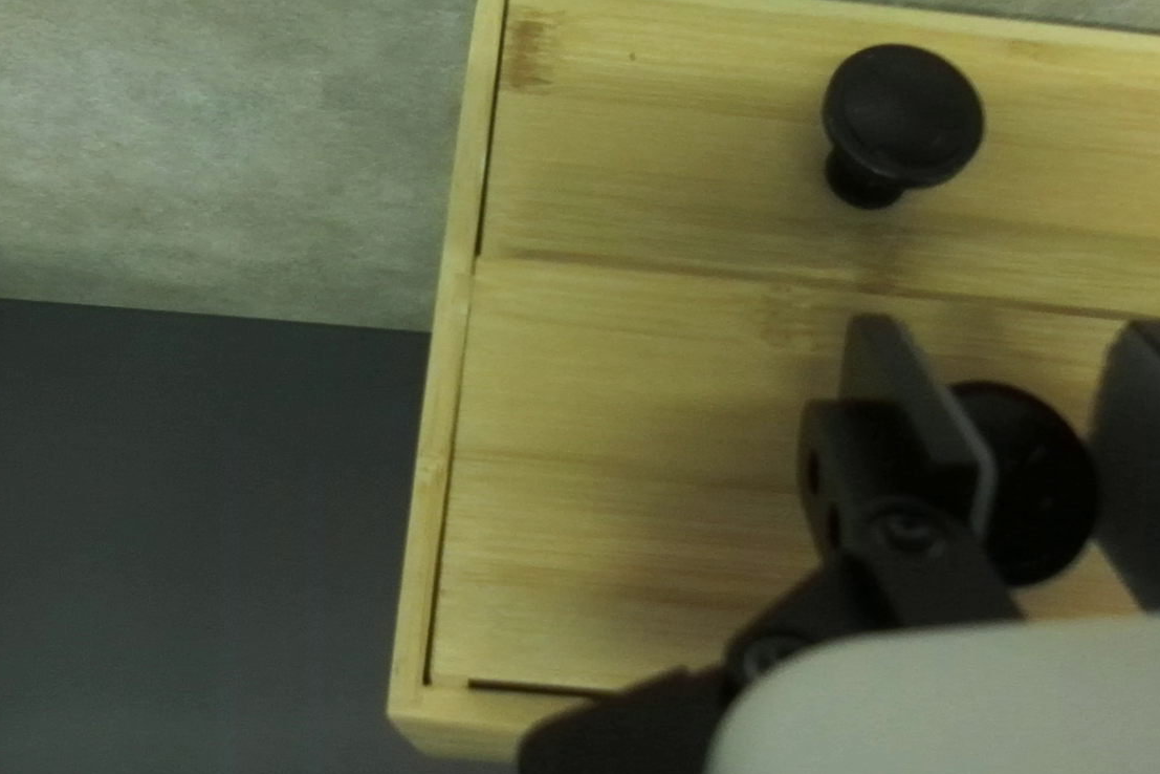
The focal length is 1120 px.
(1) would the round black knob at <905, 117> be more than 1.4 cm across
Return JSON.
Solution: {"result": true}
